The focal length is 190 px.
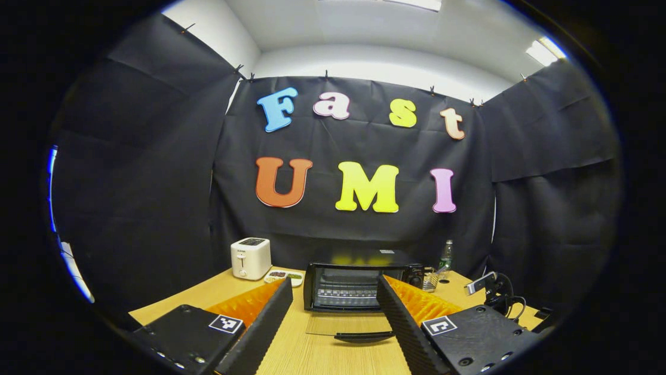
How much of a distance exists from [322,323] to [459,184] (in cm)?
103.4

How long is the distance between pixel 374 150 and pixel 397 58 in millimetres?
1103

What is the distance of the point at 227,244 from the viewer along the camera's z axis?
89.3cm

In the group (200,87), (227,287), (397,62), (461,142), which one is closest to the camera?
(227,287)

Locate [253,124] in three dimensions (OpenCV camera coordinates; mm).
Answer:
(-479, -433, 1026)

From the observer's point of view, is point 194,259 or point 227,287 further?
point 194,259

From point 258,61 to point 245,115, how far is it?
719mm

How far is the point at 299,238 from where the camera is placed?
0.901m

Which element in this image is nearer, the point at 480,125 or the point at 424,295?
the point at 424,295

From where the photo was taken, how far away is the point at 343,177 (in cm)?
96.8

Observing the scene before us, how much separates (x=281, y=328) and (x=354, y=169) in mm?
847

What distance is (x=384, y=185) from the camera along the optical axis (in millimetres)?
957

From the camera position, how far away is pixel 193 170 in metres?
0.784

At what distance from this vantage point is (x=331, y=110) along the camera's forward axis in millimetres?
1068

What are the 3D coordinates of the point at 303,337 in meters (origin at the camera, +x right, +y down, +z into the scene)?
(-0.075, 0.390, 0.308)

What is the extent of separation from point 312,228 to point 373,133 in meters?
0.677

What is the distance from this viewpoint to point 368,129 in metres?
1.039

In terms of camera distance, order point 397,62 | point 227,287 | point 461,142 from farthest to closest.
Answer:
point 397,62 > point 461,142 > point 227,287

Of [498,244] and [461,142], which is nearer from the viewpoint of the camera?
[498,244]

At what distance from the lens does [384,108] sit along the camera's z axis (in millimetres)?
1077

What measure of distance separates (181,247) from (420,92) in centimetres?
181.8

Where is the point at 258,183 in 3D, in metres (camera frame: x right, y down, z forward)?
(-0.396, -0.025, 0.960)

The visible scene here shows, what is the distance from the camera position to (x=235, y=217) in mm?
908
